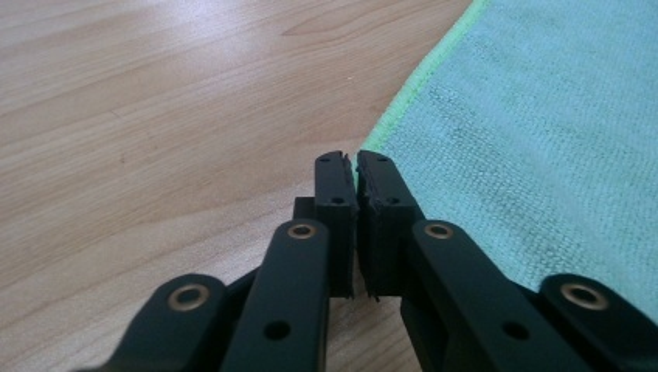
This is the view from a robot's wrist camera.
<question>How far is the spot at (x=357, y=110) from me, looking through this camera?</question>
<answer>Roughly 133 mm</answer>
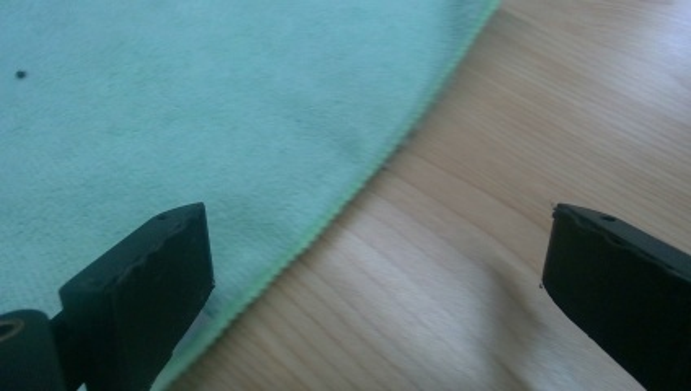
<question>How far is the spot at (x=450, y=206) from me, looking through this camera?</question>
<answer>Roughly 124 mm</answer>
